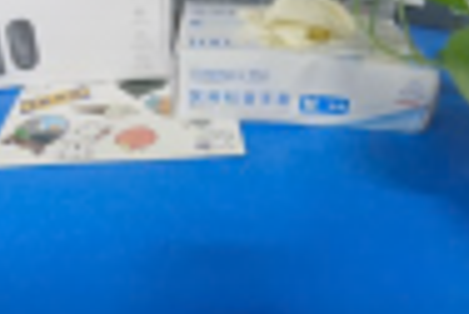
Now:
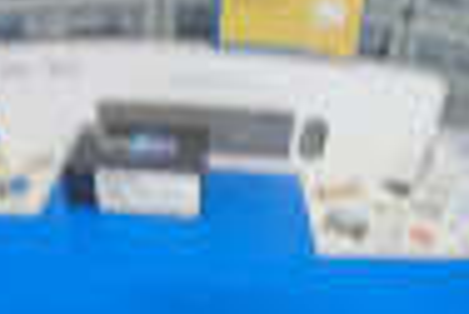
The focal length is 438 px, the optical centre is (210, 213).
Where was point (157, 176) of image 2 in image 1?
out of view
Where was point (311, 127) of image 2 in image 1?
[17, 31]
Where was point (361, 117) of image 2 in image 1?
[68, 5]
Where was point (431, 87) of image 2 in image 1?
out of view
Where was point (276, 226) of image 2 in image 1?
out of view
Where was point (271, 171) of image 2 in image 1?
out of view
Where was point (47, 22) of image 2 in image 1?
out of view
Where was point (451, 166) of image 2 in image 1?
[182, 41]
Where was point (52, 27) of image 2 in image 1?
out of view
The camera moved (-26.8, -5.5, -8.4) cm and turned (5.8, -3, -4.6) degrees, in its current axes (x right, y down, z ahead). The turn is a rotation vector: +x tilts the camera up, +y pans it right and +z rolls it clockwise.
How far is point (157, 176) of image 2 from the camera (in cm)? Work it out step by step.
In image 1: out of view, so can't triangulate
Depth by eye: about 42.1 cm
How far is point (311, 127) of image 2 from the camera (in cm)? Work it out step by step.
In image 1: (17, 31)
Lens distortion: too large to triangulate
Depth by eye: about 47.7 cm
